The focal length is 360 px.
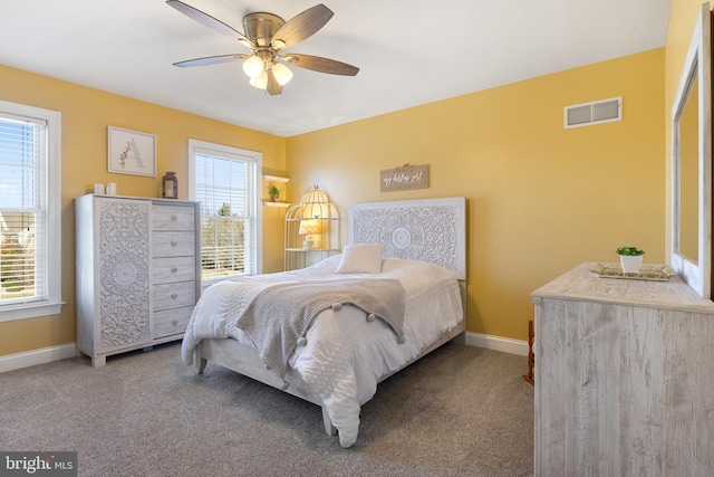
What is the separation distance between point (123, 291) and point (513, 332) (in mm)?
3676

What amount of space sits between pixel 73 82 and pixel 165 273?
1.97m

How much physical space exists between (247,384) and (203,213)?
2451 mm

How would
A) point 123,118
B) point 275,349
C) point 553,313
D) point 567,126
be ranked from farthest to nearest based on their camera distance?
point 123,118
point 567,126
point 275,349
point 553,313

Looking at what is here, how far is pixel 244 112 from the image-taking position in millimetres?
4258

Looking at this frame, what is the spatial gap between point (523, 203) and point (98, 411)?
3.70m

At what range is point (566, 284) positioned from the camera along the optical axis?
5.25 feet

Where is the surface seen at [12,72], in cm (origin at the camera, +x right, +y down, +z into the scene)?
(-294, -142, 311)

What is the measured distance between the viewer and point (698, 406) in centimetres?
113

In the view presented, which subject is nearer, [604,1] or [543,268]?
[604,1]

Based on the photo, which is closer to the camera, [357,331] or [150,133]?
[357,331]

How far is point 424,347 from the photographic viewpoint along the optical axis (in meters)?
2.88

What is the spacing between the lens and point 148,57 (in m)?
2.94

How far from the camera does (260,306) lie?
239cm

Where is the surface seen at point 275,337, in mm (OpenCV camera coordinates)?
(-503, 609, 2232)

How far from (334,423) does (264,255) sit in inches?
136

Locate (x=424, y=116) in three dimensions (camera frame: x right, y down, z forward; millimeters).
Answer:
(744, -1341, 4012)

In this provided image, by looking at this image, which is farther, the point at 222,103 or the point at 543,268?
the point at 222,103

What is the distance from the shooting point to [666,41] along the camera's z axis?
2674 mm

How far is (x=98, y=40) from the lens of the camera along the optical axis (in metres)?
2.67

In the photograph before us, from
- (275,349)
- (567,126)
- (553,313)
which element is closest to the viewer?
(553,313)

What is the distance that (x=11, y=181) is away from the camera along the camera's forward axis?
316 cm

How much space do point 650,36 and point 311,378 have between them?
3332 millimetres
